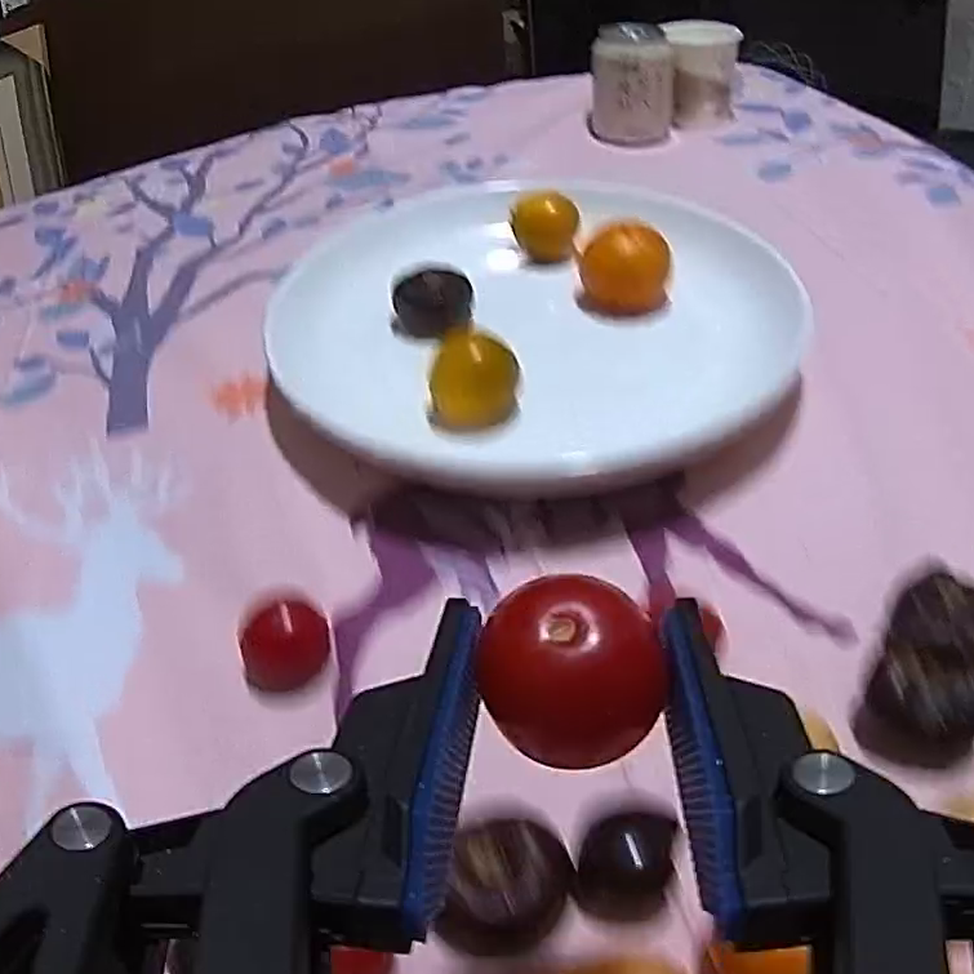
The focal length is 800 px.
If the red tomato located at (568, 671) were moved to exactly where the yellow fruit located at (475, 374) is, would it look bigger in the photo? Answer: No.
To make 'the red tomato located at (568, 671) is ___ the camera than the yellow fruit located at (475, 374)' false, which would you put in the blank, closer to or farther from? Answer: Farther from.
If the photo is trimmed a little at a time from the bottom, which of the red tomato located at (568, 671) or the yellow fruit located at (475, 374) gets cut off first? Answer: The red tomato.
